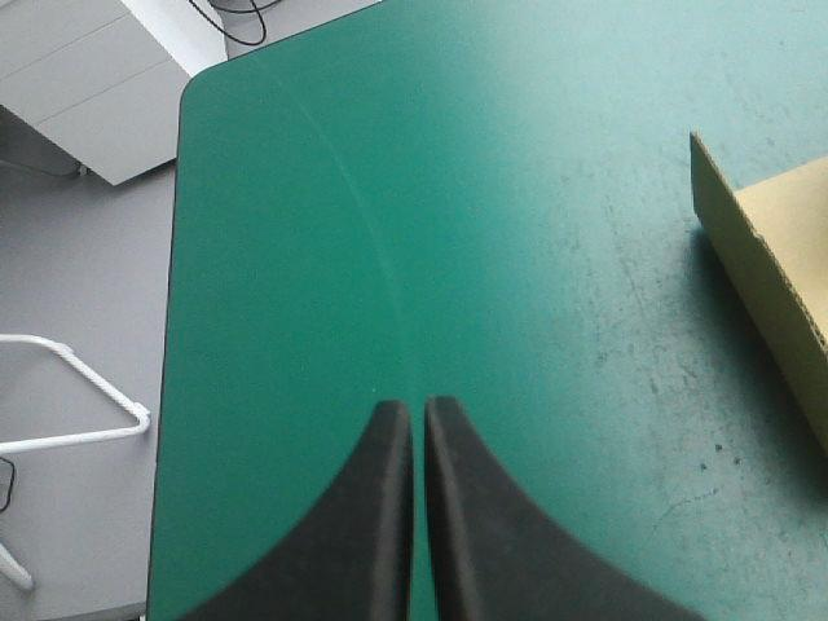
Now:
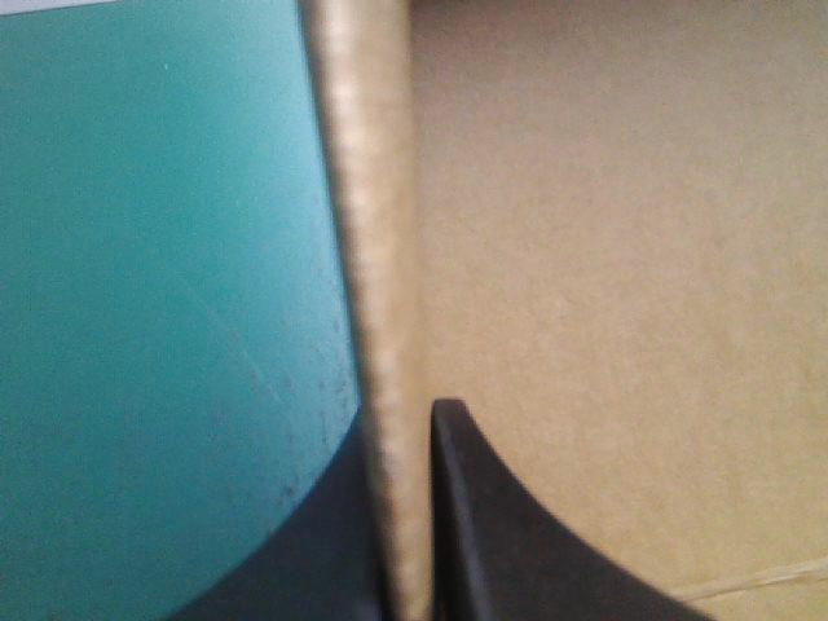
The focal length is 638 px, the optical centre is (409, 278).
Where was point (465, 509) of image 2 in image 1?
on the gripper
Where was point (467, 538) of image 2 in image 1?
on the gripper
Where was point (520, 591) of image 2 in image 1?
on the gripper
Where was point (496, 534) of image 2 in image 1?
on the gripper
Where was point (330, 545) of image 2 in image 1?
on the gripper
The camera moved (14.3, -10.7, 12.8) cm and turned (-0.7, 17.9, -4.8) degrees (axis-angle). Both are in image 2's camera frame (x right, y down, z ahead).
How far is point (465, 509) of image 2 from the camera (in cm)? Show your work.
In image 1: it moves with the camera, so can't triangulate
Estimated depth ~ 8.0 cm
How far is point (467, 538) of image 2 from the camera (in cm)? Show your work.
In image 1: it moves with the camera, so can't triangulate
Estimated depth ~ 7.3 cm
